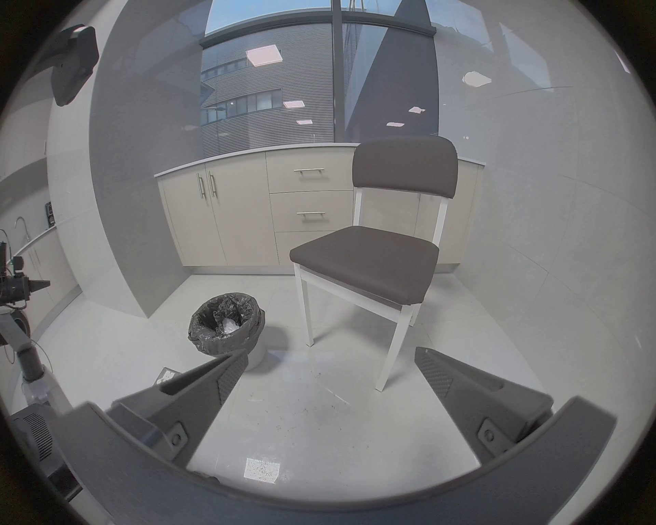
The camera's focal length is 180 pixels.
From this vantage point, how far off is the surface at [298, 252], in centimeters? 50.0
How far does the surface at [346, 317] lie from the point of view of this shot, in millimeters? 863
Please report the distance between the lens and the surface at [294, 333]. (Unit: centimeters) 77.8
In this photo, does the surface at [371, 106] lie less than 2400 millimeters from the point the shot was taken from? yes
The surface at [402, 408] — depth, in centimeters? 46.1
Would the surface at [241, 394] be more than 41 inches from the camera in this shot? no
